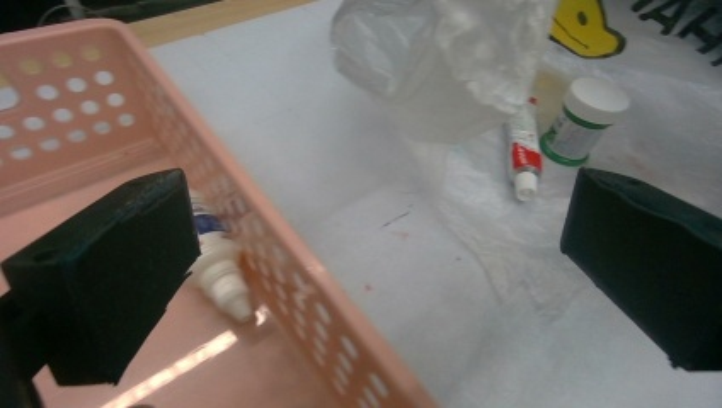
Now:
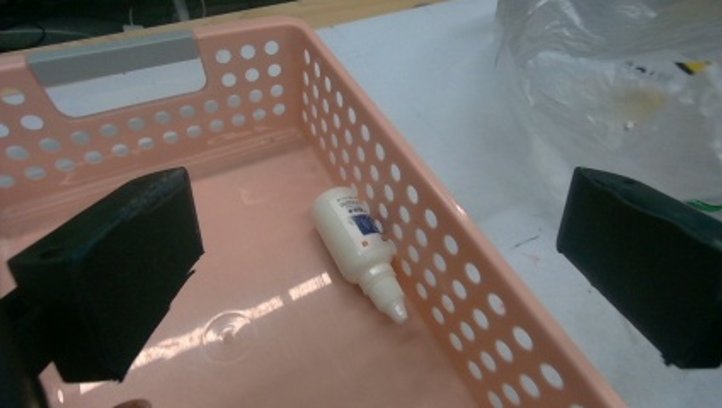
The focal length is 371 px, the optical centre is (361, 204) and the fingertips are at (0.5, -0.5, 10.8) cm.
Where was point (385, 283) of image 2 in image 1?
[224, 281]
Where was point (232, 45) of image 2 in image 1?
[38, 53]
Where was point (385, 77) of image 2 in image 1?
[256, 76]
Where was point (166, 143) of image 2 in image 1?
out of view
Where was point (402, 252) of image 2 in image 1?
[245, 247]
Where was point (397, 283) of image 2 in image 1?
[240, 279]
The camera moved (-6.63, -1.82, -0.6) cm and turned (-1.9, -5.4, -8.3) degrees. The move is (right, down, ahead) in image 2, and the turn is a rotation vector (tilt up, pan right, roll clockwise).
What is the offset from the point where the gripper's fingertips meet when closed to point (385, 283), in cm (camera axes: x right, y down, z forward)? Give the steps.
Match in image 1: (224, 281)
Lens distortion: small
Corrected for the turn = (224, 281) rotated by (1.9, 5.4, 8.3) degrees = (255, 249)
Parallax in x = 255 - 385 = -130 px
Pixels from centre = 255 - 361 = -106 px
Depth = (focal length × move right - pixels from centre × move ahead) / parallax = (371 × (-6.63) - (-106) × (-0.6)) / (-130) = (-2459.73 - 63.6) / (-130) = -2523.33 / (-130) = 19.4 cm
Right of the camera = (x - centre x) × depth / focal length = (385 - 361) × 19.4 / 371 = 1.3 cm
Down from the camera = (y - centre y) × depth / focal length = (283 - 204) × 19.4 / 371 = 4.1 cm
From the fingertips = (right, down, depth) - fingertips = (1.3, 4.1, 19.4) - (0.5, -0.5, 10.8) = (0.8, 4.6, 8.6) cm
Would closing now pinch that exact spot? no
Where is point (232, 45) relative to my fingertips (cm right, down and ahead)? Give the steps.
Match in image 1: (38, 53)
Lens distortion: small
Corrected for the turn = (38, 53) rotated by (1.9, 5.4, 8.3) degrees = (114, 9)
Parallax in x = 114 - 232 = -118 px
Pixels from centre = 114 - 361 = -247 px
Depth = (focal length × move right - pixels from centre × move ahead) / parallax = (371 × (-6.63) - (-247) × (-0.6)) / (-118) = (-2459.73 - 148.2) / (-118) = -2607.93 / (-118) = 22.1 cm
Right of the camera ≈ -7.8 cm
Down from the camera ≈ -9.6 cm
From the fingertips = (right, down, depth) - fingertips = (-7.8, -9.6, 22.1) - (0.5, -0.5, 10.8) = (-8.3, -9.1, 11.3) cm
Would closing now pinch that exact spot? no
